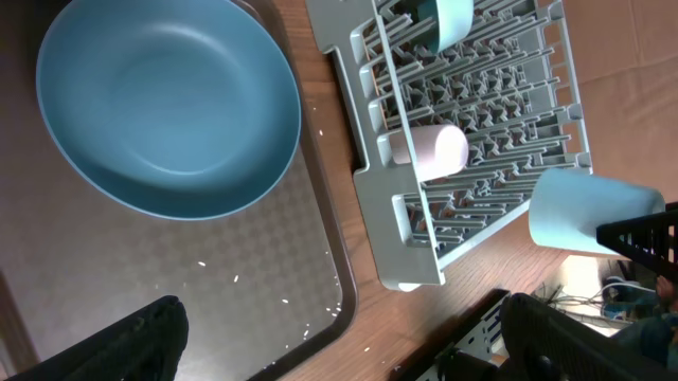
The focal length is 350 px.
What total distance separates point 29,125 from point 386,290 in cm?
41.0

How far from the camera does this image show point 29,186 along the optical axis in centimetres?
26.0

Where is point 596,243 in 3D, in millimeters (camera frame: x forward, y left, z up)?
(289, -217, -45)

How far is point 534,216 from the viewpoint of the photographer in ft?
1.04

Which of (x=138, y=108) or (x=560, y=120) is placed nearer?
(x=138, y=108)

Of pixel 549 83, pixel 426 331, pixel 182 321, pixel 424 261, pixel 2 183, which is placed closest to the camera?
pixel 182 321

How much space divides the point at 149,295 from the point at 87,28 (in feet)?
0.73

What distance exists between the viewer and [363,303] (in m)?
0.45

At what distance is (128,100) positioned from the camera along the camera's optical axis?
300mm

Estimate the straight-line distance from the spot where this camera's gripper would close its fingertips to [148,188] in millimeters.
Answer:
266

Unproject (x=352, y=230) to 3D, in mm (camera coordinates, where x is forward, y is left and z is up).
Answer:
(440, -14, -50)

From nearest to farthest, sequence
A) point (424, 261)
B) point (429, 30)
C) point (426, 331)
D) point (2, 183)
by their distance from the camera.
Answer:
1. point (2, 183)
2. point (424, 261)
3. point (429, 30)
4. point (426, 331)

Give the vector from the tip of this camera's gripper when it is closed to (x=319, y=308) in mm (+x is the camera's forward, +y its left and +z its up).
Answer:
(308, 25, -104)

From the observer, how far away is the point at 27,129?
10.29 inches

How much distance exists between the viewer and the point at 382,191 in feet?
1.34

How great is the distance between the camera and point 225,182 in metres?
0.33

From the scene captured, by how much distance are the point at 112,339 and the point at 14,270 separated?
0.27m

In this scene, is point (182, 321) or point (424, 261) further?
point (424, 261)

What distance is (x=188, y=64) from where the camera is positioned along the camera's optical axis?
1.083ft

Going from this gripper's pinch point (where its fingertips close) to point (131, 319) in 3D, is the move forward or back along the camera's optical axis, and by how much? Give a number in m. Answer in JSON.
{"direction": "back", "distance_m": 0.019}

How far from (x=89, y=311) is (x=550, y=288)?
2960 millimetres

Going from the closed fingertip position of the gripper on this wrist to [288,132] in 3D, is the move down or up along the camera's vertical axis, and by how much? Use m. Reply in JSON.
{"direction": "up", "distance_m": 0.092}

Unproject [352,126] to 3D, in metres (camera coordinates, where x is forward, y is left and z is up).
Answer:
(0.434, -0.014, 0.081)

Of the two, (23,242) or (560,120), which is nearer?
(23,242)

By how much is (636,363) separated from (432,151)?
0.34 meters

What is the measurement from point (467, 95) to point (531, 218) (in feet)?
1.04

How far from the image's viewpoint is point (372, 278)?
45.6cm
